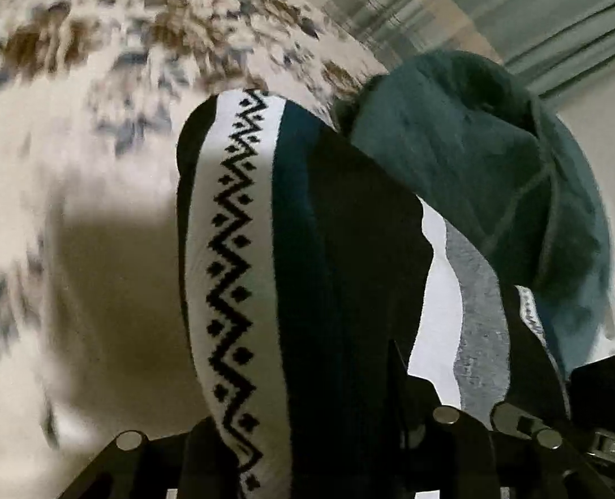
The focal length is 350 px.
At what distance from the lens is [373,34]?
3.080 ft

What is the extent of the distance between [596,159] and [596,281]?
59.2cm

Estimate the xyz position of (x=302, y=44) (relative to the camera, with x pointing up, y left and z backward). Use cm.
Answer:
(45.9, 1.9, -67.7)

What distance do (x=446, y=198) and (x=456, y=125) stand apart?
0.558 feet

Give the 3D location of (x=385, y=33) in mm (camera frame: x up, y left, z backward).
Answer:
(700, -237, -939)

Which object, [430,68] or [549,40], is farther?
[549,40]

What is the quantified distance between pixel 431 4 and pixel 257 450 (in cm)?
117.3

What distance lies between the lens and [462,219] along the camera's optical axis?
498mm

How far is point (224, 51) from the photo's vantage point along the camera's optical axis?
20.23 inches

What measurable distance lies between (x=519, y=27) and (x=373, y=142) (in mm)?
892

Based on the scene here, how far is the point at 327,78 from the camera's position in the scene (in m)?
0.685

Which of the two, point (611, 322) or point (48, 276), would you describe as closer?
point (48, 276)

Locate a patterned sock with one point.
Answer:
(243, 270)

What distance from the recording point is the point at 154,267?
0.327 metres

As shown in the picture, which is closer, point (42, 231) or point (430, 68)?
point (42, 231)

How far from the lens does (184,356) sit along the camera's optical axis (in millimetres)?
314

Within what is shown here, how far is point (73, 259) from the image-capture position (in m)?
0.273

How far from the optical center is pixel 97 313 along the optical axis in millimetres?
272
